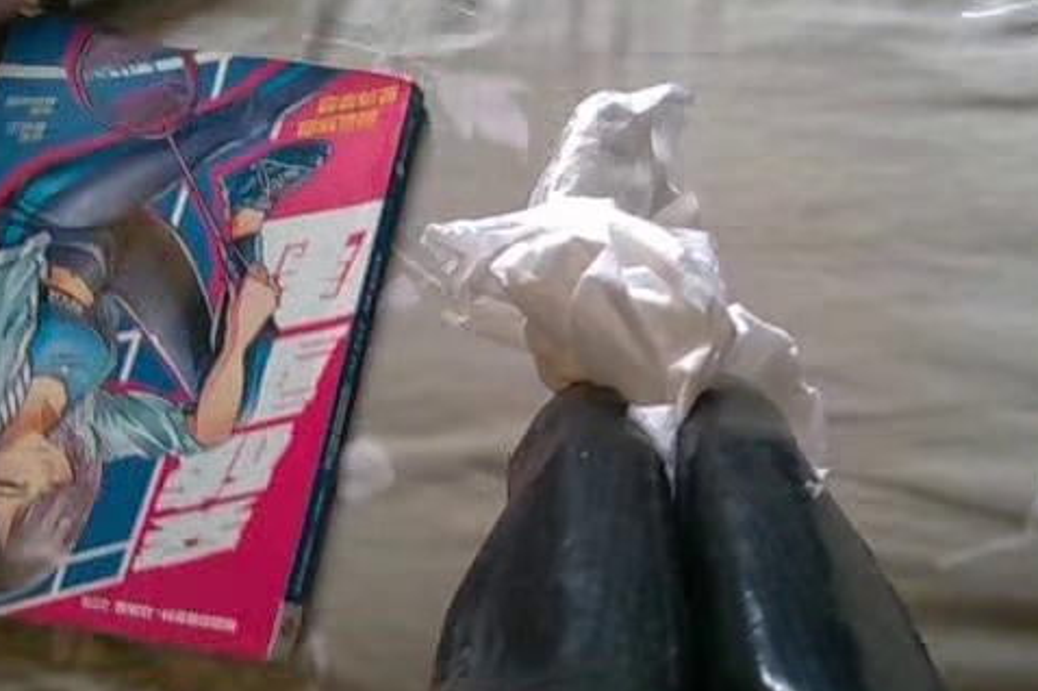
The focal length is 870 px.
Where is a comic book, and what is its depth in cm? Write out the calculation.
Pixel: (159, 237)
Opposite edges: (93, 628), (192, 52)
Apparent size = sqrt((192 - 93)^2 + (628 - 52)^2) = 584 px
True size ≈ 20.6 cm
Depth = focal length * true size / apparent size = 870 * 20.6 / 584 = 30.7 cm
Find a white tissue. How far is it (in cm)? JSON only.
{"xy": [598, 279], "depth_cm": 8.8}
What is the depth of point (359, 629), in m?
0.273
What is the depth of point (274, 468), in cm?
27.5
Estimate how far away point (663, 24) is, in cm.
34.5
